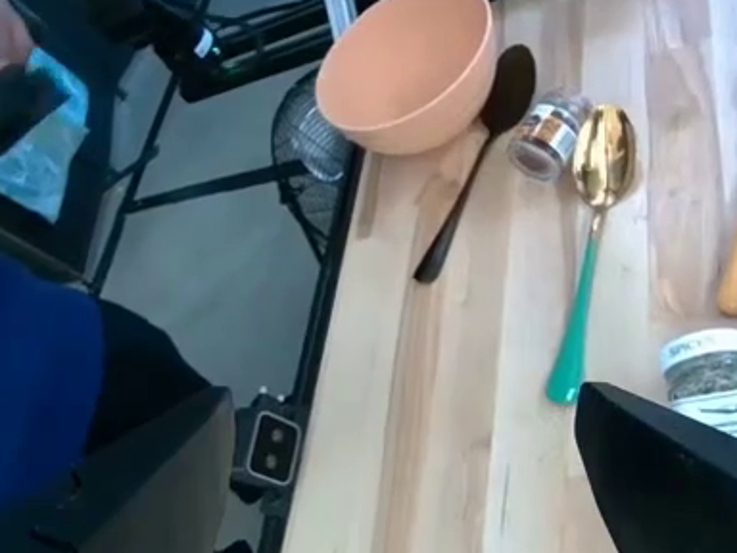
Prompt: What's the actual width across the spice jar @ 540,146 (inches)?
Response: 1.5 in.

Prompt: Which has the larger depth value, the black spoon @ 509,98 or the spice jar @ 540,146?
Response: The black spoon.

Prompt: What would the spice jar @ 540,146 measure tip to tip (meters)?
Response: 0.061 m.

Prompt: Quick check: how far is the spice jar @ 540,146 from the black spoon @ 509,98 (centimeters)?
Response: 8.6 cm.

